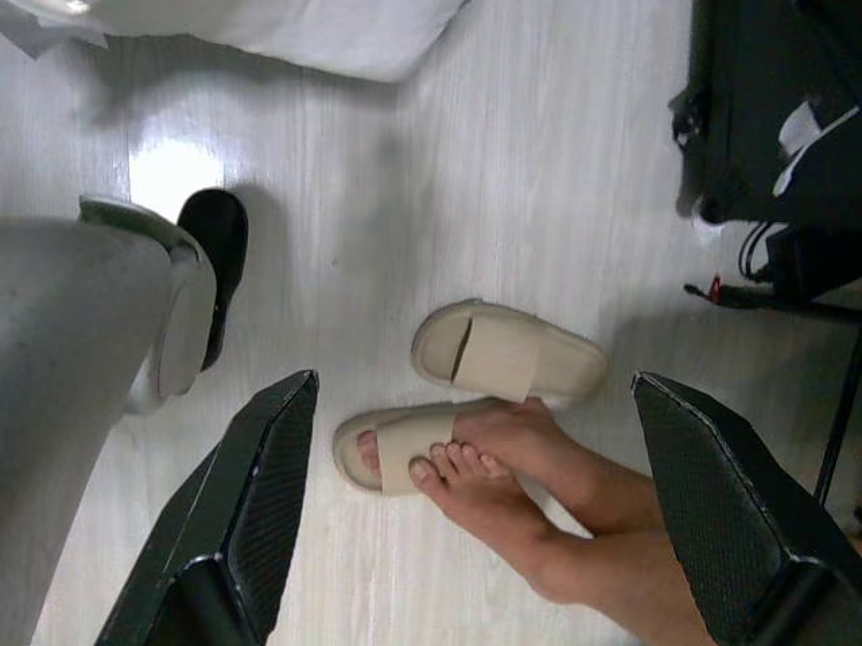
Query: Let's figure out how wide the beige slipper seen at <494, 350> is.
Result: Looks like 96 millimeters.
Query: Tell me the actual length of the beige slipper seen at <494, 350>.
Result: 227 millimeters.
